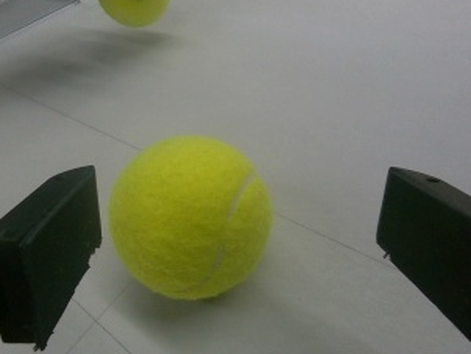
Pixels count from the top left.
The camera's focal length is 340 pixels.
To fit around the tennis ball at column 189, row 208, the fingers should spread 6 cm.
